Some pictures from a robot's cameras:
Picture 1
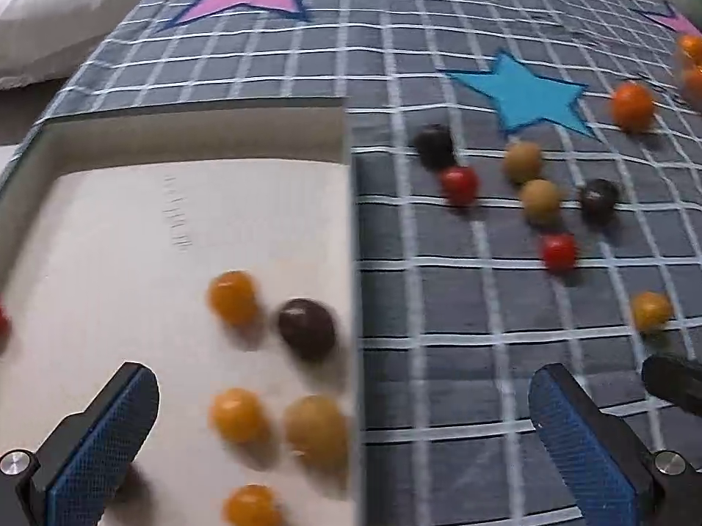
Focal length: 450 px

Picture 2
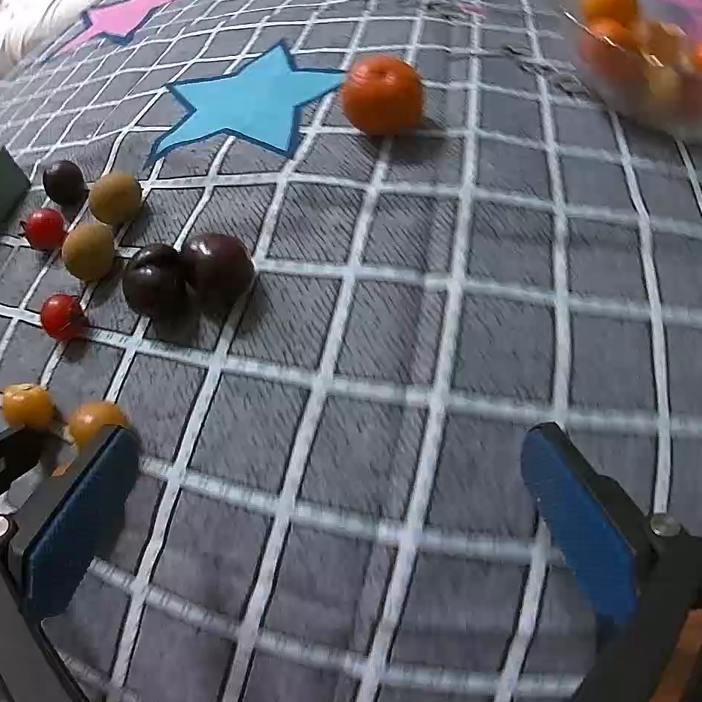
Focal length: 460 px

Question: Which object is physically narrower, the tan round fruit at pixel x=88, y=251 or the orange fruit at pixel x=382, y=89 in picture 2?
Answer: tan round fruit

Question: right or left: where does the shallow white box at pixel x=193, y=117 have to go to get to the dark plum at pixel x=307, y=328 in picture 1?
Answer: right

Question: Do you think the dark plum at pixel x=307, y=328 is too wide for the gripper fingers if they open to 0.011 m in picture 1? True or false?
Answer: true

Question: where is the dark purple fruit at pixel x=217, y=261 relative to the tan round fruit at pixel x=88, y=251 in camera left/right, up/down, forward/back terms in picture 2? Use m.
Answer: right by 0.065; down by 0.008; back by 0.022

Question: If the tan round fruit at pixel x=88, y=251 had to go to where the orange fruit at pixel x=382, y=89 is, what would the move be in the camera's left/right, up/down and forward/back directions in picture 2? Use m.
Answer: right by 0.129; up by 0.071; forward by 0.005

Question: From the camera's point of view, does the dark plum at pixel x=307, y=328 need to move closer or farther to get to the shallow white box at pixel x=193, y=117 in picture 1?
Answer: farther

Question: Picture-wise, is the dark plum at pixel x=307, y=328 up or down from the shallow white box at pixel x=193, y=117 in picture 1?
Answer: down

